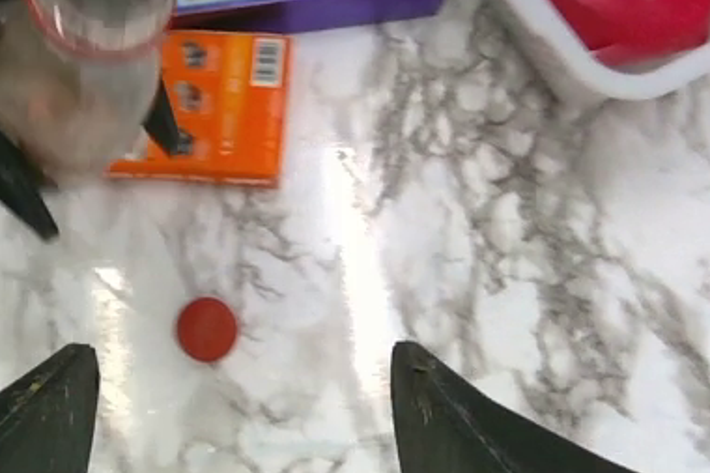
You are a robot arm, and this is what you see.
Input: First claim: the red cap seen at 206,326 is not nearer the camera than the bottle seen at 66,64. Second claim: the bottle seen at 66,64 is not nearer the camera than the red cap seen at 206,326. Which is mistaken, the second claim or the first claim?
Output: The second claim
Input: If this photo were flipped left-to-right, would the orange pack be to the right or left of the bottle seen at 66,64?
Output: Left
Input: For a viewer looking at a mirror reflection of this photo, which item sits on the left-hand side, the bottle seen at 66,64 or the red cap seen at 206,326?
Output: The red cap
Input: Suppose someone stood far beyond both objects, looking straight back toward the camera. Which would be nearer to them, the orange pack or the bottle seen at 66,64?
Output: The orange pack
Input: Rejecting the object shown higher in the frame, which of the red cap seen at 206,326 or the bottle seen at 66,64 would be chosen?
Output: The red cap
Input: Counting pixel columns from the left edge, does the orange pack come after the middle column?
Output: No
